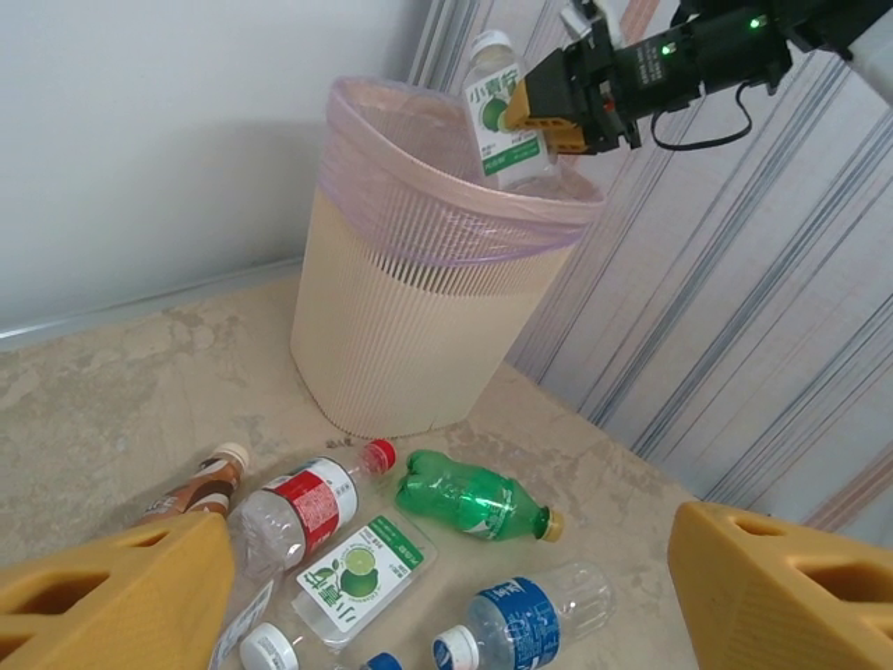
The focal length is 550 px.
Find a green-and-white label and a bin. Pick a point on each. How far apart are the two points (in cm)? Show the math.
Green-and-white label: pixel (367, 566), depth ~ 41.3 cm
Bin: pixel (429, 265), depth ~ 44.8 cm
Difference in the image plane ~ 23.7 cm
Depth difference = 44.8 - 41.3 = 3.5 cm
Total distance = sqrt(difference in the image plane**2 + depth difference**2) = sqrt(23.7**2 + 3.5**2) = 24.0 cm
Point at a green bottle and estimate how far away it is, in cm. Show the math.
Pixel: (466, 496)
Edge pixels: (405, 474), (561, 532)
Size in pixels = sqrt((561 - 405)**2 + (532 - 474)**2) = 166 px
True size ~ 15.8 cm
Depth = focal length * true size / size in pixels = 550 * 15.8 / 166 = 52.3 cm
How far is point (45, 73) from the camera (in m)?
0.493
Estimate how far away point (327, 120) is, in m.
0.491
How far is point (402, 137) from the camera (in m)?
0.613
